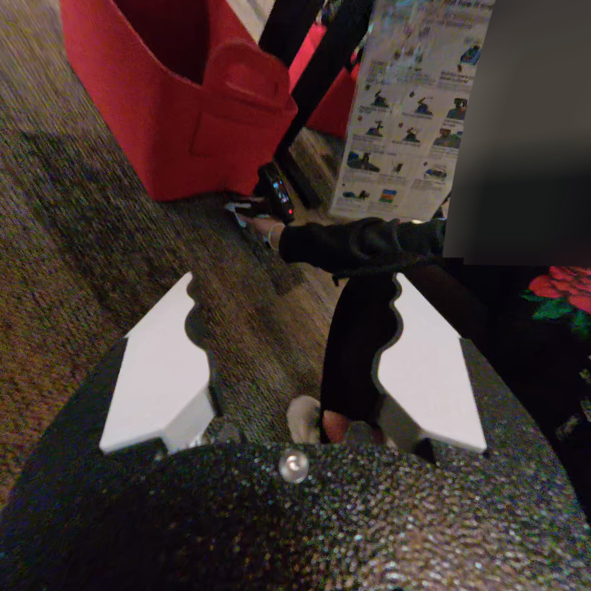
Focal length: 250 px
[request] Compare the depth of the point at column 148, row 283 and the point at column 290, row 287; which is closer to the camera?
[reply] point at column 148, row 283
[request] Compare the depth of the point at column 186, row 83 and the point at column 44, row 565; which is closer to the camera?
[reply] point at column 44, row 565
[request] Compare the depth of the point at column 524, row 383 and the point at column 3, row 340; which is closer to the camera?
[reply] point at column 524, row 383
